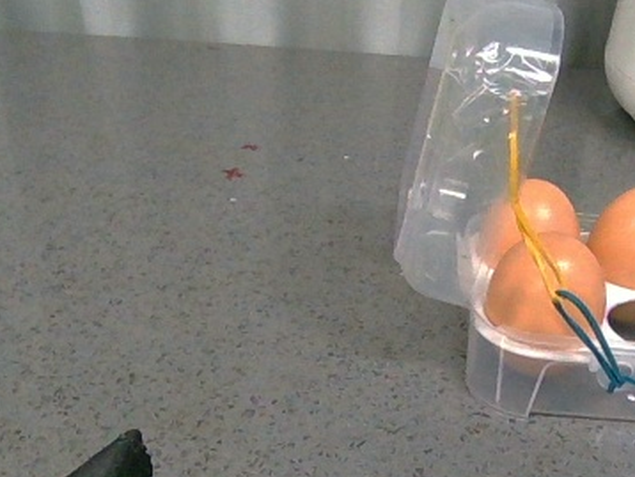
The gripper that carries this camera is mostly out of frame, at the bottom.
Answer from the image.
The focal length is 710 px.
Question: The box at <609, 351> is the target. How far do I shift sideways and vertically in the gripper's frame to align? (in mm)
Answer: Go 68 millimeters to the right and 58 millimeters down.

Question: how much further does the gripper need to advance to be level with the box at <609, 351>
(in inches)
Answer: Looks like 4.5 inches.

